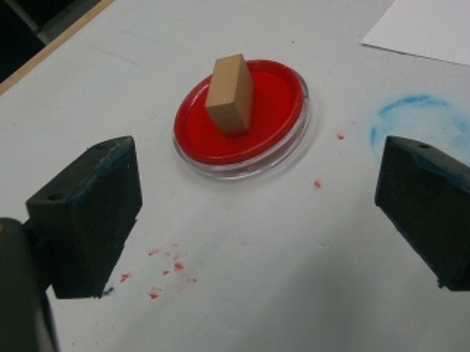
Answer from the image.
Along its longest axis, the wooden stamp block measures 41 mm.
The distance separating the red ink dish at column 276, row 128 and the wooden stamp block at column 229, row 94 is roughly 29 mm.
